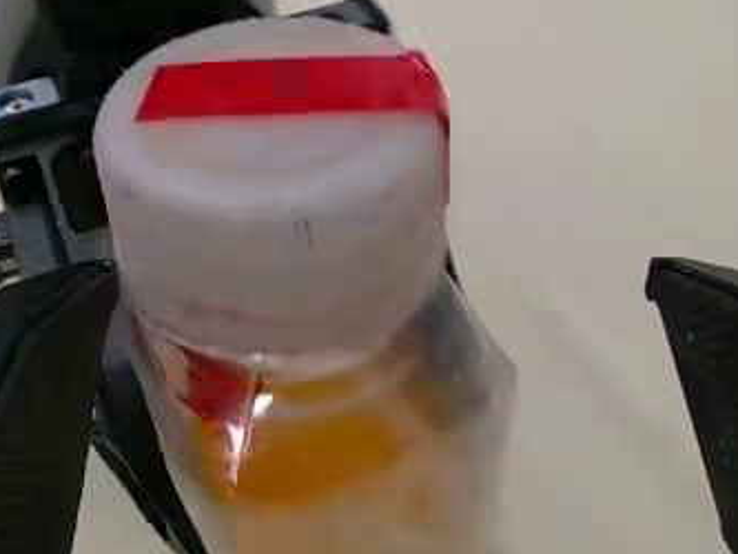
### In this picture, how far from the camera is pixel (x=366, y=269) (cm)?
Around 10 centimeters

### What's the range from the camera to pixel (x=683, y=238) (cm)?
Around 37 centimeters

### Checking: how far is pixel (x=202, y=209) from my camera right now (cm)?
Around 9 centimeters

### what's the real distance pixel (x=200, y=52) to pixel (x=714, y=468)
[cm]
Around 8 centimeters

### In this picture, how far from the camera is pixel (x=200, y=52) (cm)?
Around 11 centimeters

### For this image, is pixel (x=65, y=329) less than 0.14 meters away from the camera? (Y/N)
Y

